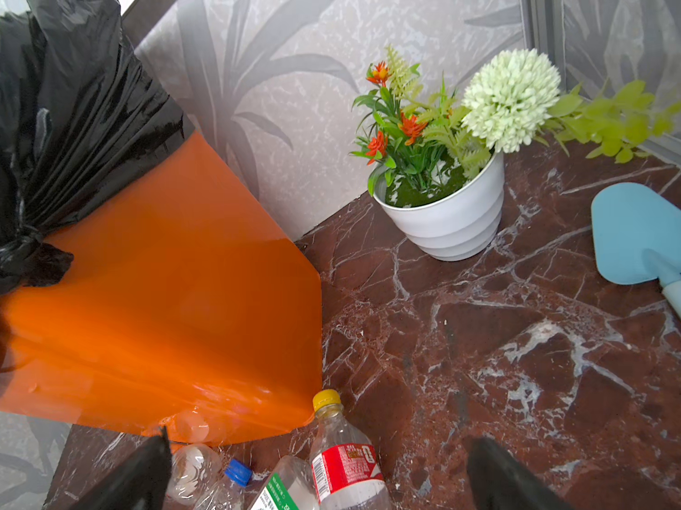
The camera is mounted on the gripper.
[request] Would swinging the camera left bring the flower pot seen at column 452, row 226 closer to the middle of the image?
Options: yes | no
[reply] no
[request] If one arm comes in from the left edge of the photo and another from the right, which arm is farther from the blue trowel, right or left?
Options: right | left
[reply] left
